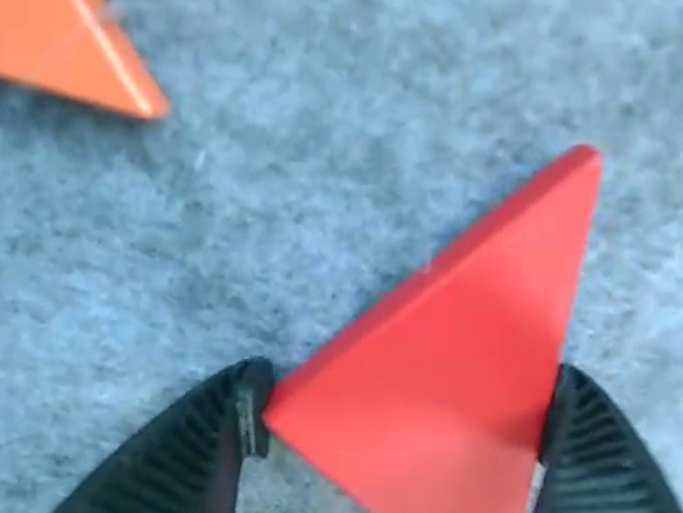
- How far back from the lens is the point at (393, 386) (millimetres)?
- roughly 103 millimeters
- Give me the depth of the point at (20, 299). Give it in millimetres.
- roughly 109 millimeters
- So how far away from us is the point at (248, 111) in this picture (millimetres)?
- roughly 95 millimeters
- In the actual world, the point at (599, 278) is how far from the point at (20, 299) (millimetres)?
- roughly 98 millimeters
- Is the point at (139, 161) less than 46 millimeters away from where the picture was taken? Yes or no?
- no
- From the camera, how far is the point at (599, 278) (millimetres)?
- roughly 105 millimeters
